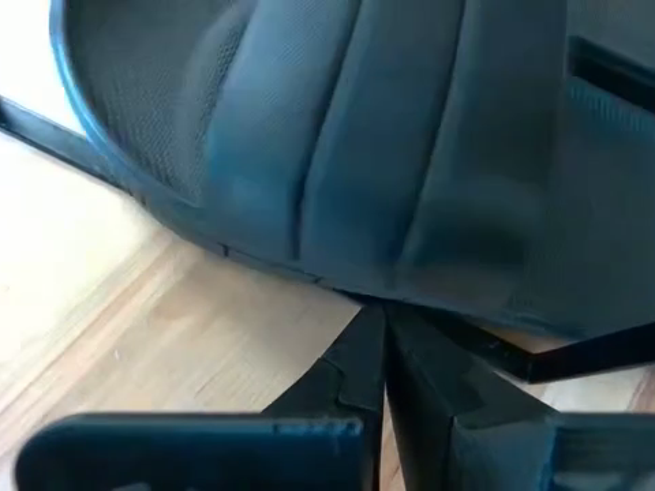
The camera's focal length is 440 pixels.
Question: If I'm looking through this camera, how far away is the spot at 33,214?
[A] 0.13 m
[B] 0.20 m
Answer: [A] 0.13 m

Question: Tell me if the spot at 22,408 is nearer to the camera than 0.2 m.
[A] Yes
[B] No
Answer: [A] Yes

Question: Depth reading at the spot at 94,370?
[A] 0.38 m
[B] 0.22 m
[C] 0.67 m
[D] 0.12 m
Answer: [D] 0.12 m

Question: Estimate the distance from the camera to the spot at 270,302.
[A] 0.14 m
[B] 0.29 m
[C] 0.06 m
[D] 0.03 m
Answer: [A] 0.14 m

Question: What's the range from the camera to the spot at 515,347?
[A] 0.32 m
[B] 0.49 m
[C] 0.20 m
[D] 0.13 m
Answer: [D] 0.13 m

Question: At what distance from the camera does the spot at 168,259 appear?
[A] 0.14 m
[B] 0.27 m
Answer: [A] 0.14 m

